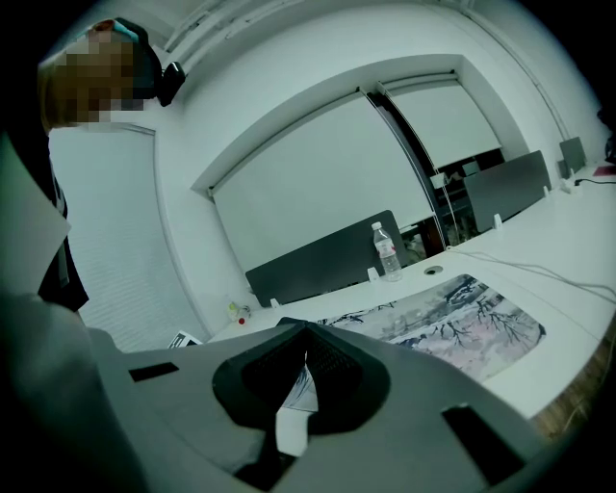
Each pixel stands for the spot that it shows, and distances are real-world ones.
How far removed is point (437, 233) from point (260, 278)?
3.412ft

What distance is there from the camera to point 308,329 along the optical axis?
0.10 m

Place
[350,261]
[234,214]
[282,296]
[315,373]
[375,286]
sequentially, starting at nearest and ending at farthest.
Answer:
[315,373] → [375,286] → [350,261] → [282,296] → [234,214]

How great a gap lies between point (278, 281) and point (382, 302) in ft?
1.64

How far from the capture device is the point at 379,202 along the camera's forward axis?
68.3cm

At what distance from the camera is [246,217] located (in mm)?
932

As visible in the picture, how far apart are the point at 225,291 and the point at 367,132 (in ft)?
4.21

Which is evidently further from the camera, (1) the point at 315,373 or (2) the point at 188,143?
(2) the point at 188,143

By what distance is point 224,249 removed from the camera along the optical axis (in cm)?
99.2

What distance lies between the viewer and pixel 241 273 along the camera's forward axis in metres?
1.04

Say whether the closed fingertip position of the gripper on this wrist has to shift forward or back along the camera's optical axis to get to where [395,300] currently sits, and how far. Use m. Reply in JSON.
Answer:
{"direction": "forward", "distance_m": 0.281}

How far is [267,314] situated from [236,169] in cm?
97.8

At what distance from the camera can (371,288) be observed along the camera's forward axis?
536mm

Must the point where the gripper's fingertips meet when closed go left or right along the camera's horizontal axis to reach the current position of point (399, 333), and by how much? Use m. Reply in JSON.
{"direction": "right", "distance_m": 0.213}

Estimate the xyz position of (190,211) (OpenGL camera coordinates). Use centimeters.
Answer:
(-81.7, 27.1, -83.2)

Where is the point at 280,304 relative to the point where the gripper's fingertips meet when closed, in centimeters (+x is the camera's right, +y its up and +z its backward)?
(-14.2, -24.8, -66.1)

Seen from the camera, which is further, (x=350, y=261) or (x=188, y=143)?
(x=188, y=143)

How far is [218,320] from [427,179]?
4.881ft

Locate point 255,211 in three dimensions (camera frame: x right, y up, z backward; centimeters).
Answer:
(-34.0, 25.4, -90.2)

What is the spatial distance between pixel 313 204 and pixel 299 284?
0.44 m

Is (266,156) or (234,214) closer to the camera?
(266,156)

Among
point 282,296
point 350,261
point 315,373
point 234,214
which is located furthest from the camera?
point 234,214

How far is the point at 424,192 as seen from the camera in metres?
0.61

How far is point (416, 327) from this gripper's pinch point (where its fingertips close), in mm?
311

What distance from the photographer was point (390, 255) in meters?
0.47

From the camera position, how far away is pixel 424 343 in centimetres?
20.7

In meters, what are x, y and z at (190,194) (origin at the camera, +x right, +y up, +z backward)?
(-0.867, 0.416, -0.862)
